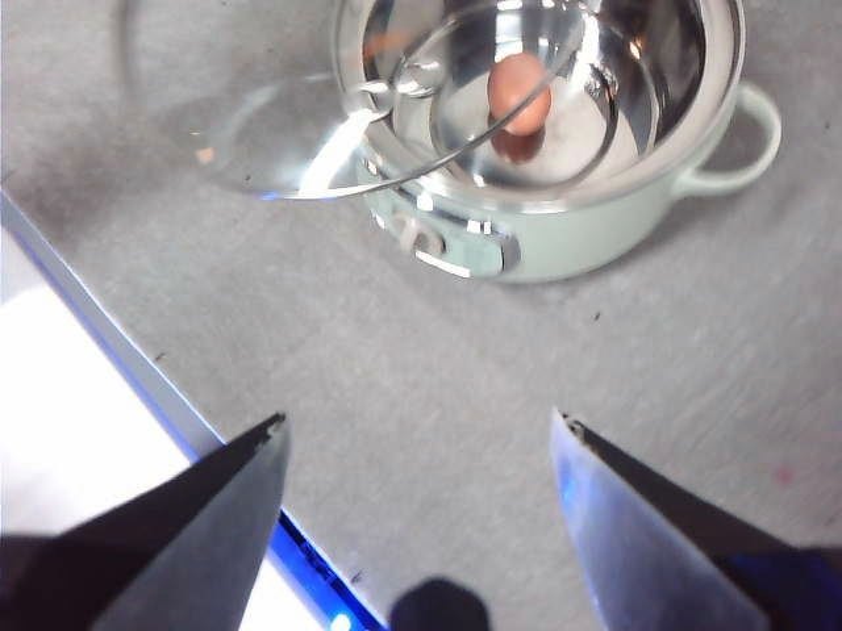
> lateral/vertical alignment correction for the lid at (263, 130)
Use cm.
Slide 14.0 cm to the left and 3.5 cm up.
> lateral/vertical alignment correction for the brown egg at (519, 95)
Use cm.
Slide 5.9 cm to the right and 6.5 cm up.
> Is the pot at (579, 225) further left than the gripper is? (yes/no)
no
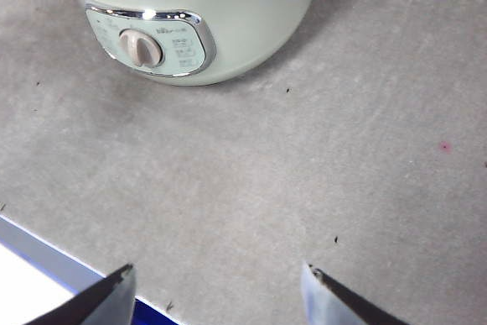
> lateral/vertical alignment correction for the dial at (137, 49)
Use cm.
Slide 7.6 cm to the left and 7.5 cm up.
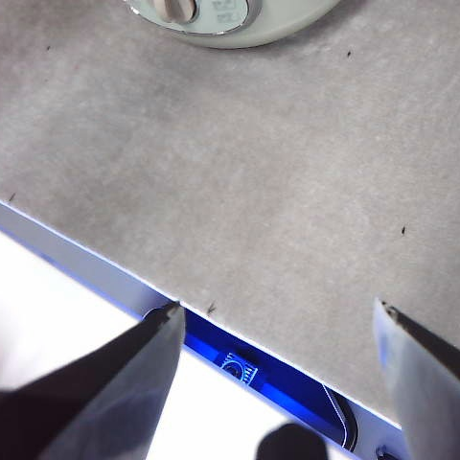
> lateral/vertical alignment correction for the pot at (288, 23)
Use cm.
Slide 0.3 cm to the right and 10.1 cm up.
